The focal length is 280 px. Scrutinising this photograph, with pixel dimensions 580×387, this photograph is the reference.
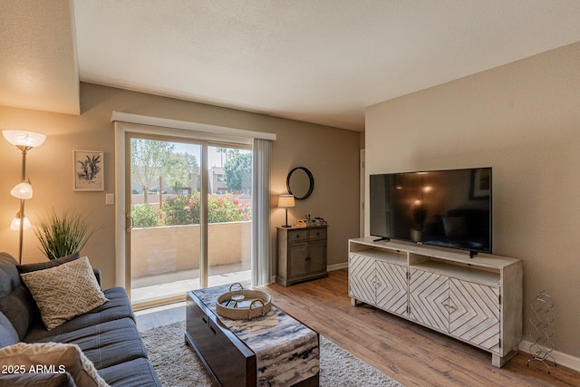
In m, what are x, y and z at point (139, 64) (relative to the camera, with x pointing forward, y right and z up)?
(2.61, -1.40, 1.19)

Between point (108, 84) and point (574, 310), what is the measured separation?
15.7 feet

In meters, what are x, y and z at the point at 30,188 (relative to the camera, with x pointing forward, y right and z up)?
(2.49, -2.30, 0.04)

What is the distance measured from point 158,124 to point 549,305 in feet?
13.8

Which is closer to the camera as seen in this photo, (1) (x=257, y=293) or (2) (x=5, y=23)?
(2) (x=5, y=23)

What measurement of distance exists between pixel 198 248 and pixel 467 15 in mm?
3581

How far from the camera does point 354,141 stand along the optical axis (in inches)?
210

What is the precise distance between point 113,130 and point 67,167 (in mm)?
583

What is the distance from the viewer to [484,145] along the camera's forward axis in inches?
107

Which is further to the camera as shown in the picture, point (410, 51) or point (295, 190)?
point (295, 190)

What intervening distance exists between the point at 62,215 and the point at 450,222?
3.85m

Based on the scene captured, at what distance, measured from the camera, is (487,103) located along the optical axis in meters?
2.70

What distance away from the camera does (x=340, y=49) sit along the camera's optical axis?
2.33 m

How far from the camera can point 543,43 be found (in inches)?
87.5

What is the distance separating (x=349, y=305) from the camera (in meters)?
3.40

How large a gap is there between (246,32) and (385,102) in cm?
223

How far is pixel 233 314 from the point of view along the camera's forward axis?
1.94 metres

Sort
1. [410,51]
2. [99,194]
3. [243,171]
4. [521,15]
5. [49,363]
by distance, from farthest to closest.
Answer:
[243,171] > [99,194] > [410,51] > [521,15] > [49,363]

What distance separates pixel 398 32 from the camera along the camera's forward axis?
2064mm

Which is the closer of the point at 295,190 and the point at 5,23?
the point at 5,23

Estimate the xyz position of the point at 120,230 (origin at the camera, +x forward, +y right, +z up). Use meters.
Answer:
(3.15, -1.91, -0.42)

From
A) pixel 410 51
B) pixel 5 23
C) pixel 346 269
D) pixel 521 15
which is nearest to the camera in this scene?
pixel 5 23

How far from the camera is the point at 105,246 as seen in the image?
10.1 feet
